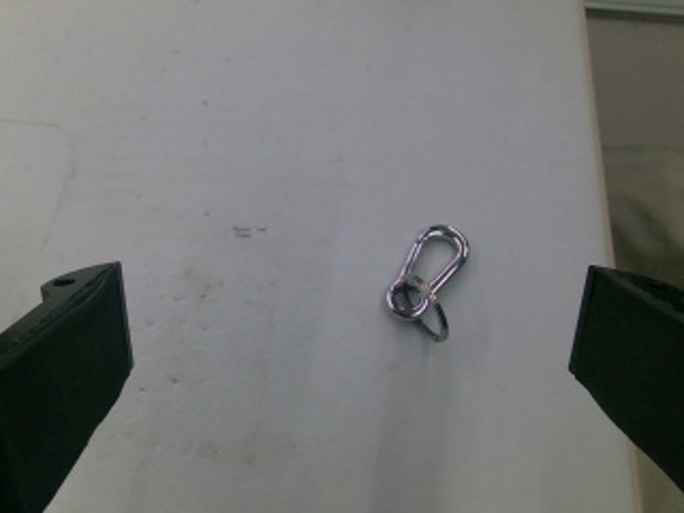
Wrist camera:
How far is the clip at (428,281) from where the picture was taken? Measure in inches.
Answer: 8.3 inches
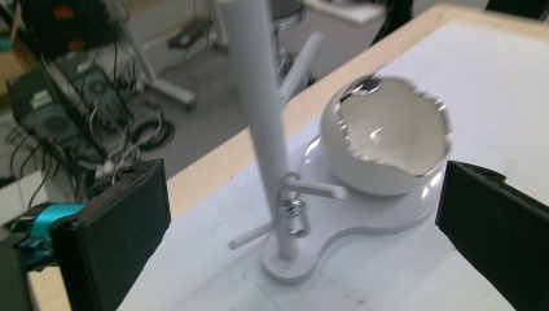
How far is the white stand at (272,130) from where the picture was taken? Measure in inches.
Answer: 6.1 inches
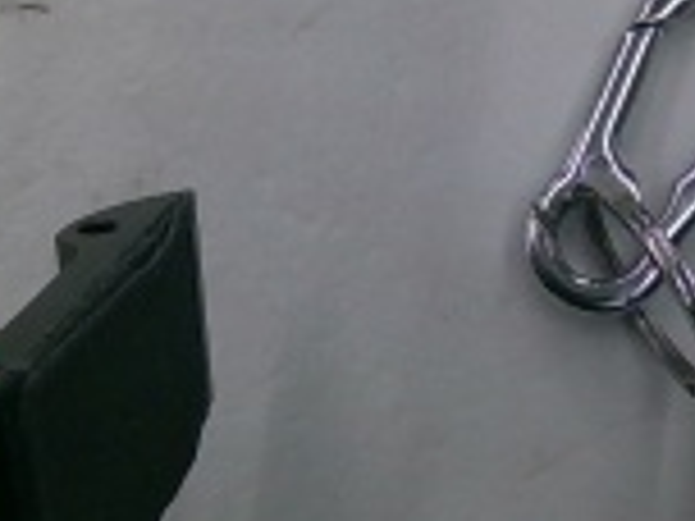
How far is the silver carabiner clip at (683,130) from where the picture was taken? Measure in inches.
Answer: 4.9 inches
